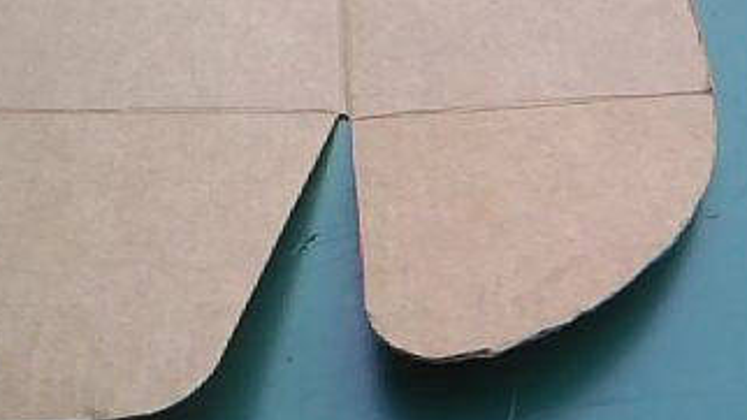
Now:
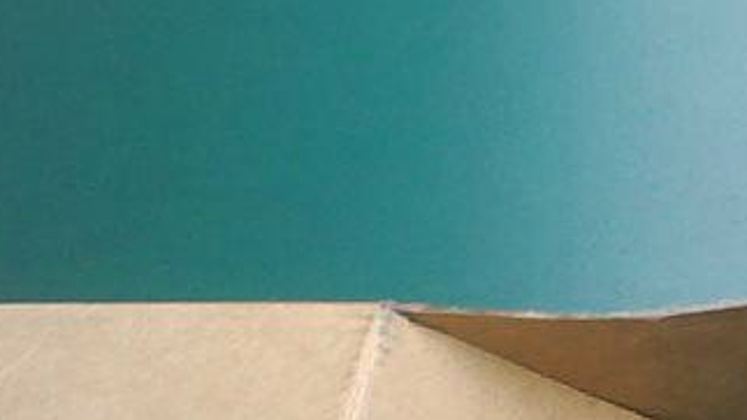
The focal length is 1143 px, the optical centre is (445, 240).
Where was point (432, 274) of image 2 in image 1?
out of view
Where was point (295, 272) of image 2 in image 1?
out of view
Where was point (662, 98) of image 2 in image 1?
out of view
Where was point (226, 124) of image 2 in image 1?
out of view
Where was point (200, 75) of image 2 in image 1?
out of view
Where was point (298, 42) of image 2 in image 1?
out of view
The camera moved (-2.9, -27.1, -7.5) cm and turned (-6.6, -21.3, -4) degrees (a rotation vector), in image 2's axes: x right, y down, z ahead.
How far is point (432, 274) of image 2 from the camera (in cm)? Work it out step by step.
In image 1: out of view, so can't triangulate
Depth by eye ≈ 50.3 cm
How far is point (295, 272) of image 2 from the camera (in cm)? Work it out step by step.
In image 1: out of view, so can't triangulate
Depth by eye ≈ 52.4 cm
